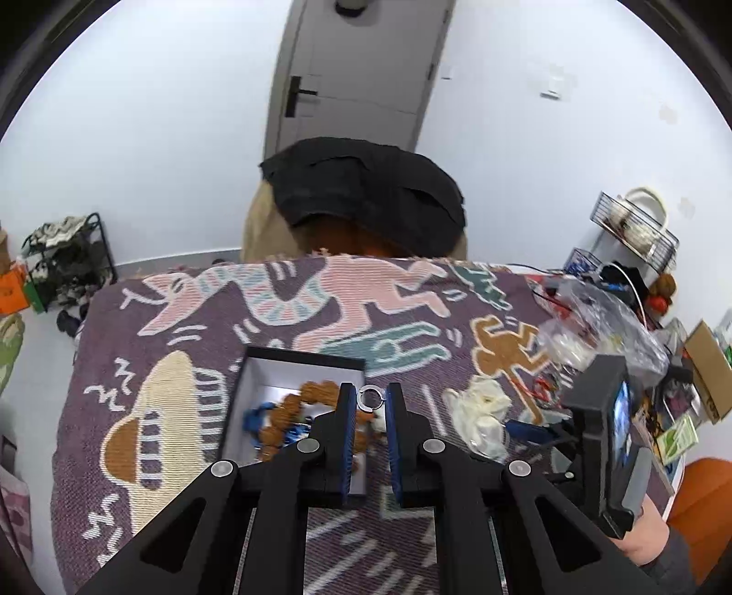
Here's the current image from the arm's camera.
### I want to know how far the spot at column 312, row 488 is from the spot at column 591, row 421. I need it in m.
0.162

### Tell me the distance from the viewpoint to the spot at column 312, row 488. I need it in m.
0.063

### I'd like the distance from the camera to the spot at column 591, row 421. I need it in m.
0.122

### Which one is closer up, the spot at column 478, row 117 or the spot at column 430, row 476?
spot at column 430, row 476

### From the camera's point of view, is the spot at column 186, row 294 or the spot at column 244, row 237 farther away?
spot at column 244, row 237

### Camera-to-spot at column 372, row 337 range, in m?
0.340

### I'd like to know the distance between the spot at column 372, row 337 and the spot at column 186, row 294. I need it in m.
0.250

